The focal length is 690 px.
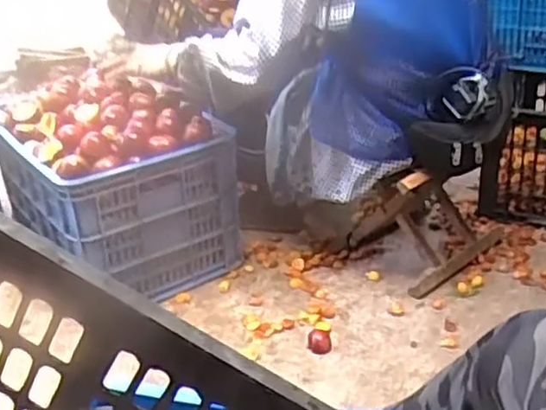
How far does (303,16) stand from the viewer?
1181mm

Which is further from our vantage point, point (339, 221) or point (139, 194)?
point (339, 221)

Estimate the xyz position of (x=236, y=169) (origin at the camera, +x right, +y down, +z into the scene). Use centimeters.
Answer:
(-7.9, -7.7, 148.0)

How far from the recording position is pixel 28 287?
1.630ft

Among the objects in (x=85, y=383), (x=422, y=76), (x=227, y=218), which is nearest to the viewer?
(x=85, y=383)

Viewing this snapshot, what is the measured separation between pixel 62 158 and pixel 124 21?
2.695ft

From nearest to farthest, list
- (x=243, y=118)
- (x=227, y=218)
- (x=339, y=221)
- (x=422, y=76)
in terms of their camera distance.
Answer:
(x=422, y=76) < (x=243, y=118) < (x=227, y=218) < (x=339, y=221)

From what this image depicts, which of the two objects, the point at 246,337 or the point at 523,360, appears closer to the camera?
the point at 523,360

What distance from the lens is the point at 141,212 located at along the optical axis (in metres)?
1.339

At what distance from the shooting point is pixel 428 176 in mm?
1301

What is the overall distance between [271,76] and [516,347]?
0.778 m

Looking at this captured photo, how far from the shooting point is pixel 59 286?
0.484 meters

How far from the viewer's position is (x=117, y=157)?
1.282 meters

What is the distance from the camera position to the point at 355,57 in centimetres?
126.4

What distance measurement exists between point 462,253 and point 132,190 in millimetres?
714

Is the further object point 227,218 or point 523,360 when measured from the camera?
point 227,218

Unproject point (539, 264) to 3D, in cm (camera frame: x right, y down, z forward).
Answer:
(58.1, 12.9, 149.9)

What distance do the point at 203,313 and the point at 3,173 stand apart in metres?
0.595

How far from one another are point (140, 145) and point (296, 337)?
1.532 feet

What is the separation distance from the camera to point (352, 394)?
3.768 ft

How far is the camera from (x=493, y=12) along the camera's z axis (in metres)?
1.797

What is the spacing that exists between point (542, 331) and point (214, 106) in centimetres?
89.4

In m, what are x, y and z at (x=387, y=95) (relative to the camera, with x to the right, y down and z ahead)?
(0.210, -0.201, 1.265)
